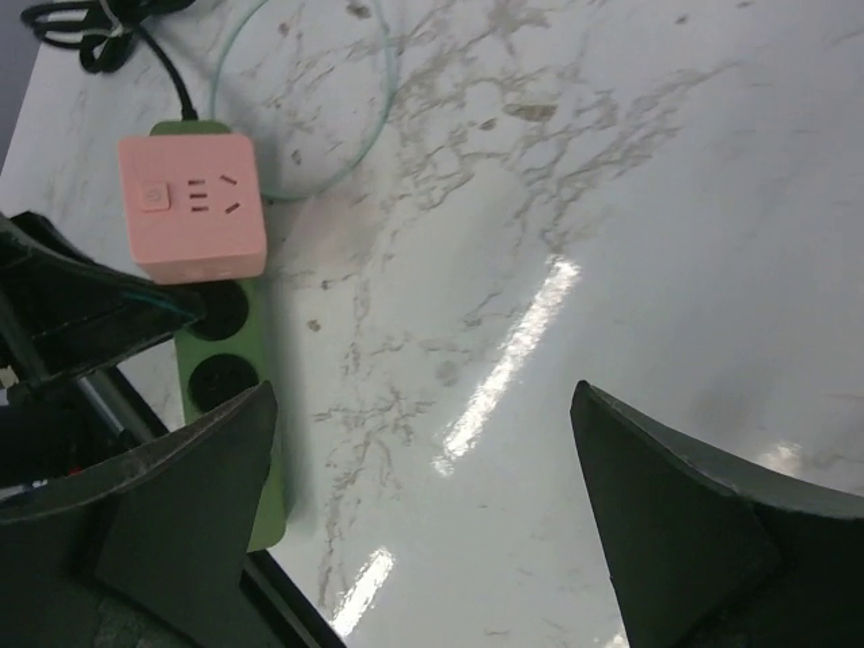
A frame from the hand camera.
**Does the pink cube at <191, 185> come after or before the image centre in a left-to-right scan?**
Before.

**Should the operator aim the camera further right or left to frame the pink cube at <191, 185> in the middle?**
Left.

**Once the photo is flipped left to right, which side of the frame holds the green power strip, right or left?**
Right.

